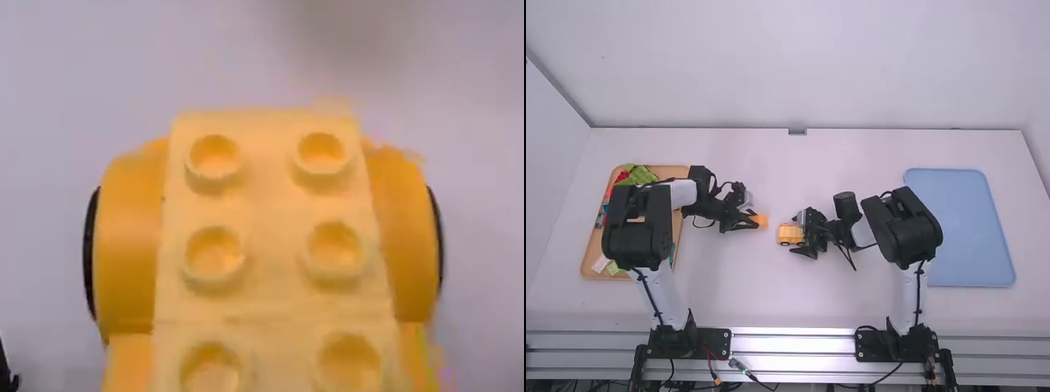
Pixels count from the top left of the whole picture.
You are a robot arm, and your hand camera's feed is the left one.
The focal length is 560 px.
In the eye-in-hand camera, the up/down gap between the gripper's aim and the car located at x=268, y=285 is 24 millimeters up.
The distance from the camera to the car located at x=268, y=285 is 74 millimeters.
